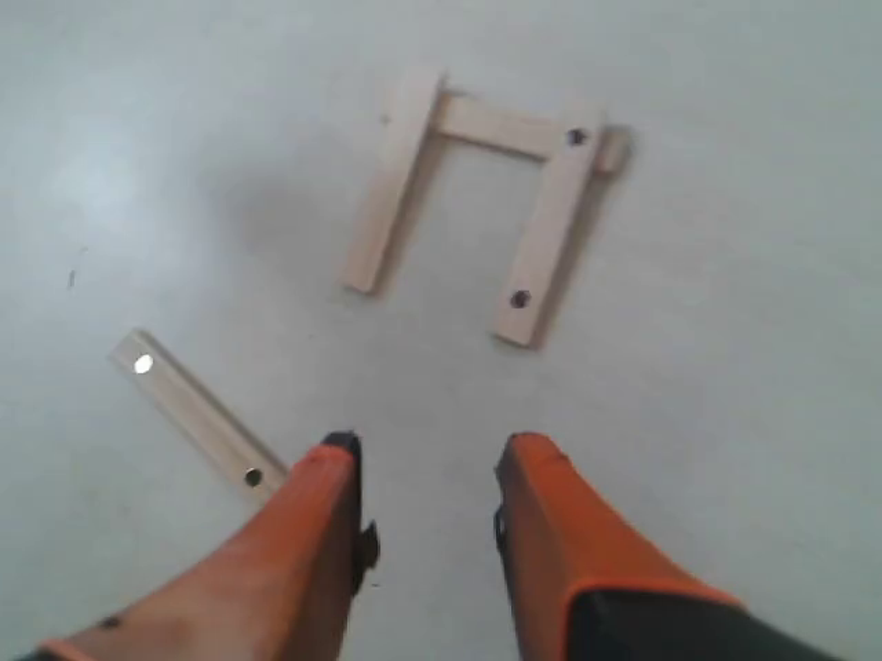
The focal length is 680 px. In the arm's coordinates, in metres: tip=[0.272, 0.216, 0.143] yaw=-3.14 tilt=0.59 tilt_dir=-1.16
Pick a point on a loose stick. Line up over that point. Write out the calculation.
Loose stick: pixel (195, 413)
Spot straight below the gripper: (531, 452)
Offset right in the image ≈ -0.149 m
Offset up in the image ≈ 0.014 m
Image right, in the arm's axes = (cos(yaw), sin(yaw)) = (cos(-3.14), sin(-3.14)) = (-1.000, -0.002)
Image up, in the arm's axes = (-sin(yaw), cos(yaw)) = (0.002, -1.000)
Move = offset right * image right + offset up * image up = -0.149 * (-1.000, -0.002) + 0.014 * (0.002, -1.000) = (0.149, -0.014) m
Target = tip + move = (0.272, 0.216) + (0.149, -0.014) = (0.421, 0.202) m
Distance to move = sqrt(0.149^2 + (-0.014)^2) = 0.150 m
Lined up to begin with (within 0.02 m)? 0.150 >= 0.02, so no
